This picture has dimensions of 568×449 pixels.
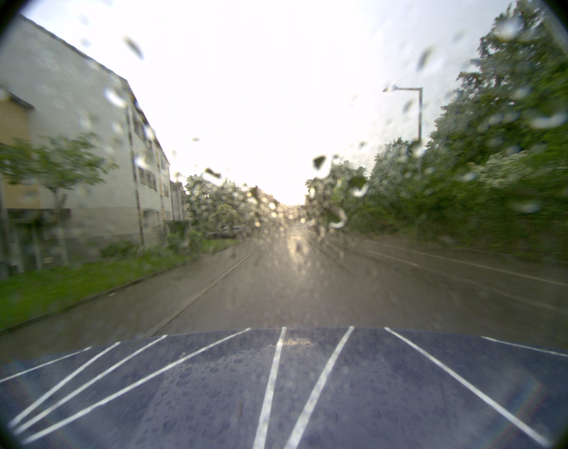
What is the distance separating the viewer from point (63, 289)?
4577mm

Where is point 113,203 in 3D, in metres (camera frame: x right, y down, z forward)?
(-8.16, -1.11, 9.48)

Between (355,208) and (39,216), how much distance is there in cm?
2233

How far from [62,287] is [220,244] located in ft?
31.2

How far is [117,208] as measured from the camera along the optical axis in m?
9.56

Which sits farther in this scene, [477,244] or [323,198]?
[323,198]

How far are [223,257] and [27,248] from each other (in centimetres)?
792

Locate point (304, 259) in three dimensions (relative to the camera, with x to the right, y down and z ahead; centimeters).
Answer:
(89, 150, 906)

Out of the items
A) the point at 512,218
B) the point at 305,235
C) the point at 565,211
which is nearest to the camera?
the point at 565,211

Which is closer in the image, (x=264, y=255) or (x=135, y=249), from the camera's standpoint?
(x=135, y=249)

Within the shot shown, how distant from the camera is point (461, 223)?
804 cm

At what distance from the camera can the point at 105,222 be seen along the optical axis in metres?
9.41

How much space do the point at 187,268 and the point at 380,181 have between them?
21.1 metres

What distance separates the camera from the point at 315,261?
8597 mm

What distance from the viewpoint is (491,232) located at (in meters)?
6.84

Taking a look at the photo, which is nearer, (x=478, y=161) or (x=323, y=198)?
(x=478, y=161)

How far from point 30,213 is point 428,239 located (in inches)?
687

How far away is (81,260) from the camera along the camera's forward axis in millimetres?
9151

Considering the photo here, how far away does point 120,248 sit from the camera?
314 inches

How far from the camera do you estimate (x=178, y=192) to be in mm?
31812

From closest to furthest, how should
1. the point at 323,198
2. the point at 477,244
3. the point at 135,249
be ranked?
the point at 477,244 < the point at 135,249 < the point at 323,198

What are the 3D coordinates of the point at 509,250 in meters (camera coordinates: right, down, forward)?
(7.19, 0.78, 6.39)

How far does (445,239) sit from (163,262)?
476 inches
